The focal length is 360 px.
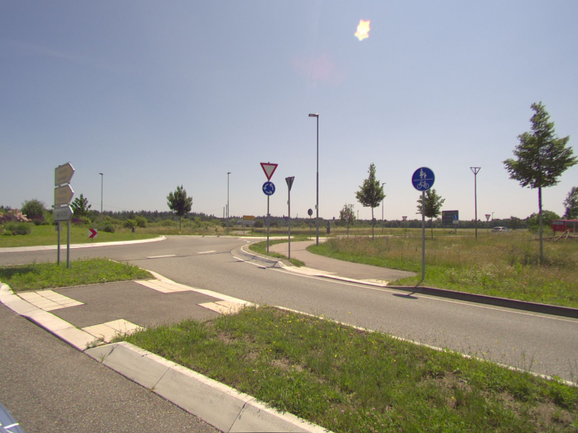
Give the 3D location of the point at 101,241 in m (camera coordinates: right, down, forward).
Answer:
(-11.01, 1.44, 20.53)

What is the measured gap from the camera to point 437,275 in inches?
423

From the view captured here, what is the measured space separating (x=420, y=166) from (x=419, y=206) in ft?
81.1

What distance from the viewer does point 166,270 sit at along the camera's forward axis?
1070 centimetres

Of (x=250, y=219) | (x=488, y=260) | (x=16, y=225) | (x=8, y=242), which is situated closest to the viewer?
(x=488, y=260)

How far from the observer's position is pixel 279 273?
1087 centimetres

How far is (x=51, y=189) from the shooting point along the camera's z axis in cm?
968

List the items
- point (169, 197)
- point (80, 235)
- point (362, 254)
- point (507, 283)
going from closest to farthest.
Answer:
1. point (507, 283)
2. point (362, 254)
3. point (80, 235)
4. point (169, 197)

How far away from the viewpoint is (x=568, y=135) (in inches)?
486

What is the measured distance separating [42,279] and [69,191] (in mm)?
2183

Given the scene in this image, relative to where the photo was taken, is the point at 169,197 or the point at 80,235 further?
the point at 169,197

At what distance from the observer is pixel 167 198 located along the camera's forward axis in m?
51.5

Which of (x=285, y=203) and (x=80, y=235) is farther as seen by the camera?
(x=80, y=235)

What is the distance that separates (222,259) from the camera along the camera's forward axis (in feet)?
46.7

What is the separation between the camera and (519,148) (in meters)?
13.7

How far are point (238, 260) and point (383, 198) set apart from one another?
45.9 feet

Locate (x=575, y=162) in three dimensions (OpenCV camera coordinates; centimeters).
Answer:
(913, -167, 1211)

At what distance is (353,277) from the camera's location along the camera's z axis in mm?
10544

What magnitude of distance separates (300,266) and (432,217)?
22279 millimetres

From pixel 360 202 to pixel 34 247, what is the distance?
63.9 feet

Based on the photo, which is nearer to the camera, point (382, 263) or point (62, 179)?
point (62, 179)

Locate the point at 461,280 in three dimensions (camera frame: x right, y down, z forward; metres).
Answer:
(4.30, 1.57, 9.32)

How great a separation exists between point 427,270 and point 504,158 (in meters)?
4.99
